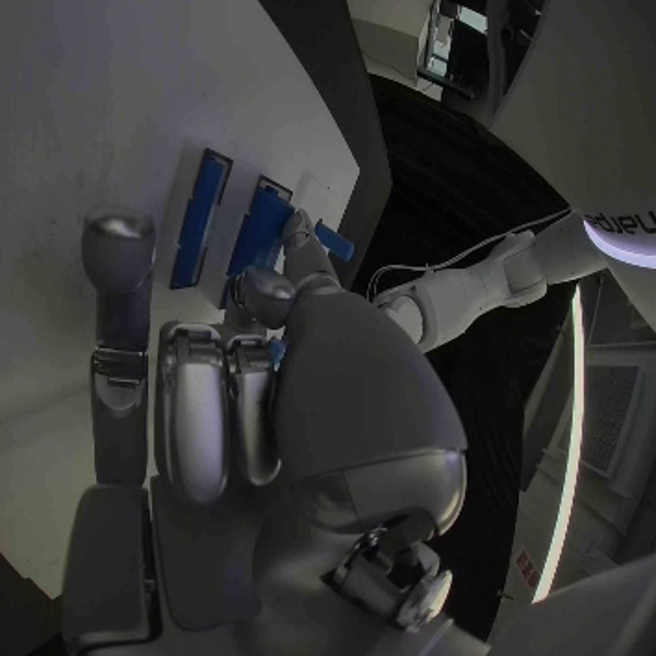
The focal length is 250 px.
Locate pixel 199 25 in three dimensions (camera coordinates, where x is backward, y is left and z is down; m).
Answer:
(-0.057, 0.044, -0.093)

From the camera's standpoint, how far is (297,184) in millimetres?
181

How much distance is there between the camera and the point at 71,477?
75 millimetres

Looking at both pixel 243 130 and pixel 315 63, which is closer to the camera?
pixel 243 130

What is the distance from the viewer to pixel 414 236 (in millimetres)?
1294

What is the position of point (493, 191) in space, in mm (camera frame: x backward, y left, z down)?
(-1103, -897, -534)

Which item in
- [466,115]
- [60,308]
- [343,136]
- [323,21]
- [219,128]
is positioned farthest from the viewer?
[466,115]

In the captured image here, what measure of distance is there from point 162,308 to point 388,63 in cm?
149.1

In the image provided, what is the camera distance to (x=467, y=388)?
1.012 metres

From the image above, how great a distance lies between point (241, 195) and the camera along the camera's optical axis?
112 millimetres

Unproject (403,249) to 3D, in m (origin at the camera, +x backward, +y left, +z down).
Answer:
(-1.309, -0.414, -0.331)

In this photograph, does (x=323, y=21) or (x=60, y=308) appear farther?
(x=323, y=21)

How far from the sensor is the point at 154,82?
0.055 meters

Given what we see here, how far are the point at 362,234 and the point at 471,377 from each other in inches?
32.79

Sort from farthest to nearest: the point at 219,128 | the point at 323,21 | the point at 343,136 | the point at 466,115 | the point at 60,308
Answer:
1. the point at 466,115
2. the point at 343,136
3. the point at 323,21
4. the point at 219,128
5. the point at 60,308

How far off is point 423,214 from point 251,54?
133.8cm

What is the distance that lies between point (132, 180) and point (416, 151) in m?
1.391

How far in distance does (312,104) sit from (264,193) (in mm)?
84

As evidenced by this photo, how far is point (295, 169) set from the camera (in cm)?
16.8

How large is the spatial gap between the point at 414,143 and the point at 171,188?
137.4cm

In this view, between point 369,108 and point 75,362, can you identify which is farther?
point 369,108

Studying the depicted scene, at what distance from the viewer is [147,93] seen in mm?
55

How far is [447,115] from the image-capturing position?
3.426ft
